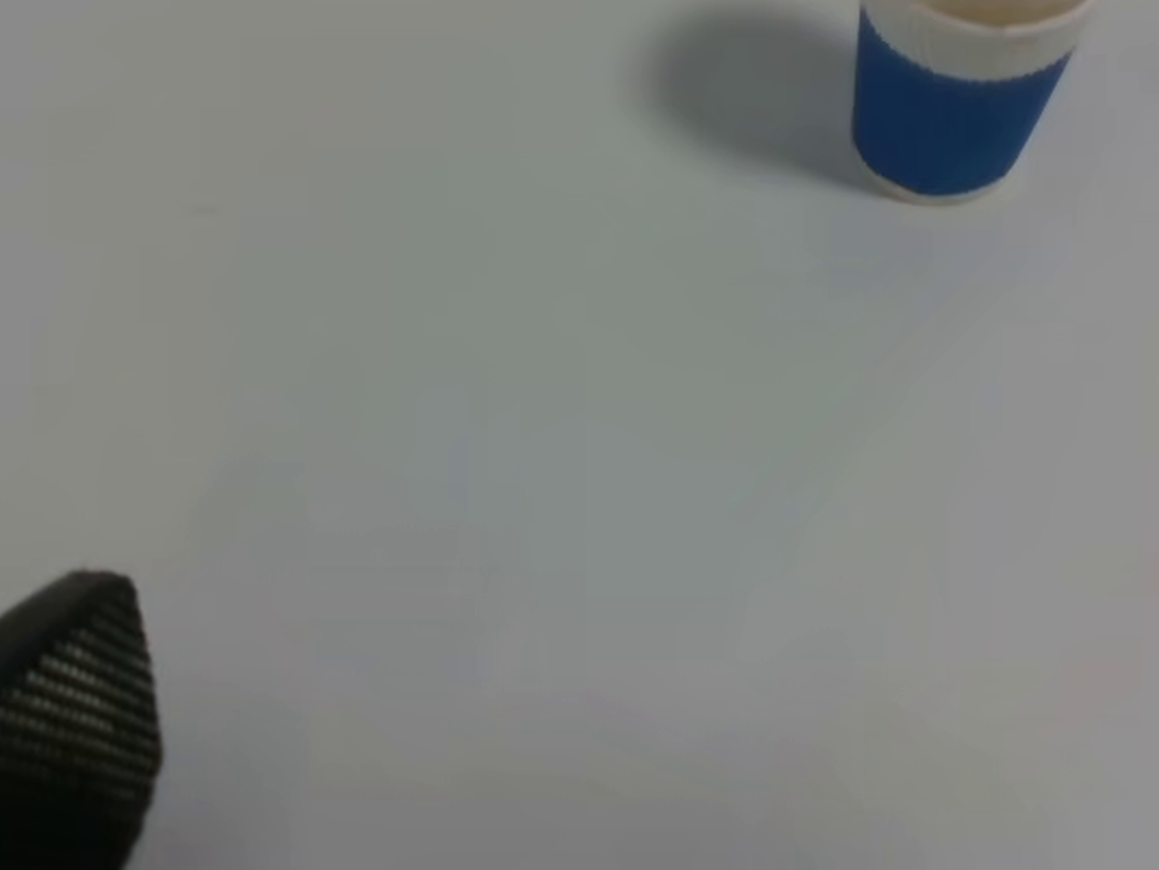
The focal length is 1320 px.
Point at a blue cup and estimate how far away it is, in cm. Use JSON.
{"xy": [979, 1], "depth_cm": 35.8}
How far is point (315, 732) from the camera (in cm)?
32.5
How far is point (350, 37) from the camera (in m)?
0.483
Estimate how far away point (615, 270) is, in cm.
41.9
